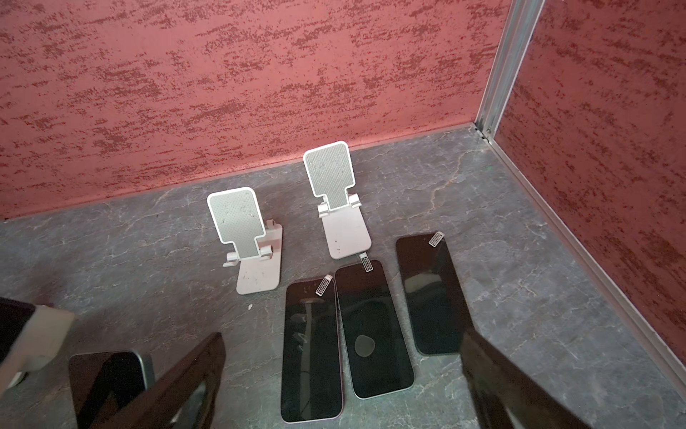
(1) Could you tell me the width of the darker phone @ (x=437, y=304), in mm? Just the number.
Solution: 72
